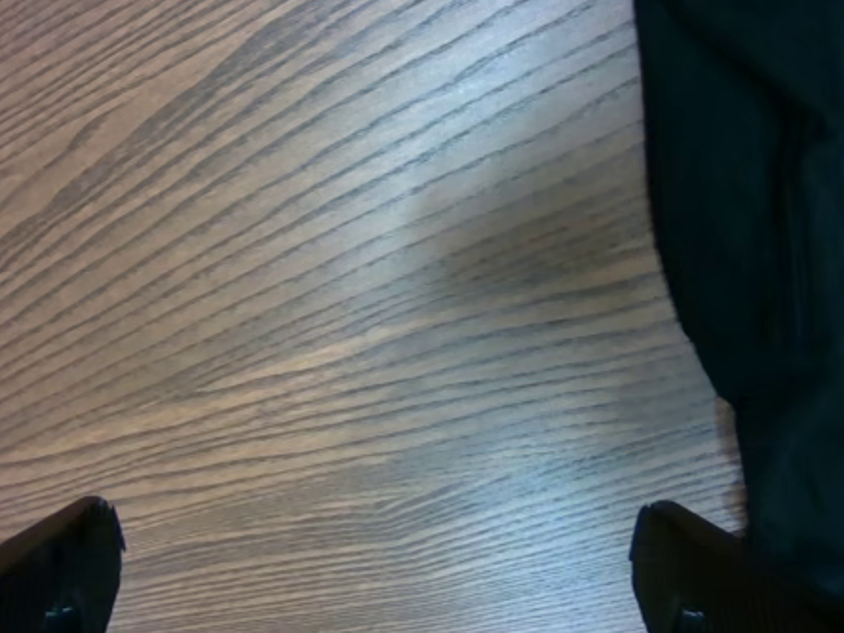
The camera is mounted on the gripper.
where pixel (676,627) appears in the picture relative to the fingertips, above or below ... Below
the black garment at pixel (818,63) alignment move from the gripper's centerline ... Right 4.7 inches and up 2.5 inches
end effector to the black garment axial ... 4.3 inches
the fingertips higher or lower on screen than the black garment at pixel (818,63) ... Lower
